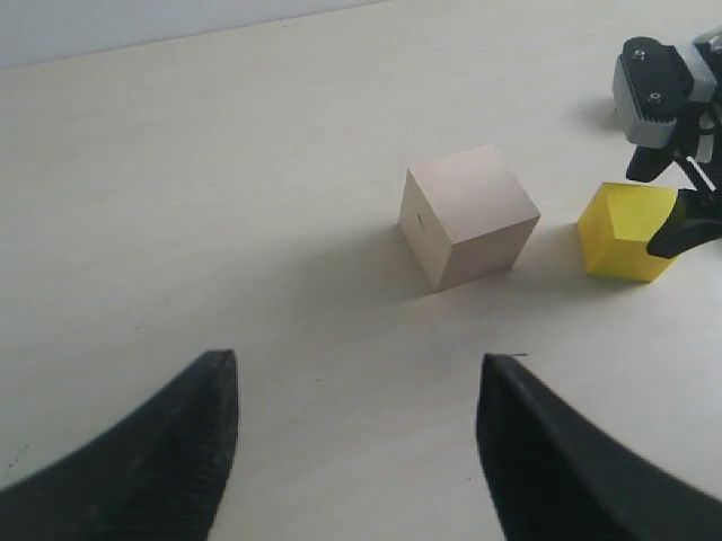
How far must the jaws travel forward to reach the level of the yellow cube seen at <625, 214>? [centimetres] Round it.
34cm.
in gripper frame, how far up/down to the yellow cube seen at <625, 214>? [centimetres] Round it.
Down 7cm.
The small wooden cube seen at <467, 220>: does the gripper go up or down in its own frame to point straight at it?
Down.
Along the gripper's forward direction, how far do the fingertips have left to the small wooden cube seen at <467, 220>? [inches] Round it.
12in.
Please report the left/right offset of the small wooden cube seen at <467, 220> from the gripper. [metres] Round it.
Right 0.08m.
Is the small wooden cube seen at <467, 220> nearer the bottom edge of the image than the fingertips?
No.
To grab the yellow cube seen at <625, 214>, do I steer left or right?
Right.
